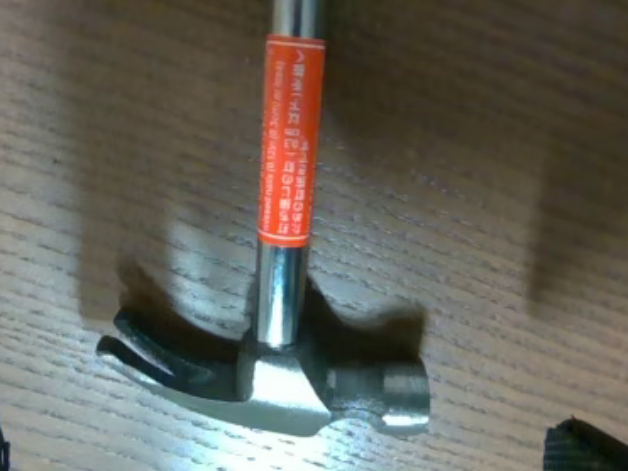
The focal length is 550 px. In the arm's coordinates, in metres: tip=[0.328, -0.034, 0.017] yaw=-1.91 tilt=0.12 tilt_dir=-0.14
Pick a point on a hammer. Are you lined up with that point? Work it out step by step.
Hammer: pixel (297, 383)
Where the gripper would land: (273, 400)
Error right in the picture ≈ 0.004 m
Error up in the picture ≈ 0.004 m
Picture right, in the arm's axes = (cos(yaw), sin(yaw)) = (cos(-1.91), sin(-1.91)) = (-0.333, -0.943)
Picture up, in the arm's axes = (-sin(yaw), cos(yaw)) = (0.943, -0.333)
Move = error right × picture right + error up × picture up = 0.004 × (-0.333, -0.943) + 0.004 × (0.943, -0.333) = (0.002, -0.005) m
New position = tip + move = (0.328, -0.034) + (0.002, -0.005) = (0.330, -0.039) m
Length of the move = √(0.002² + (-0.005)²) = 0.005 m
Lined up (within 0.02 m)? 0.005 < 0.02, so yes
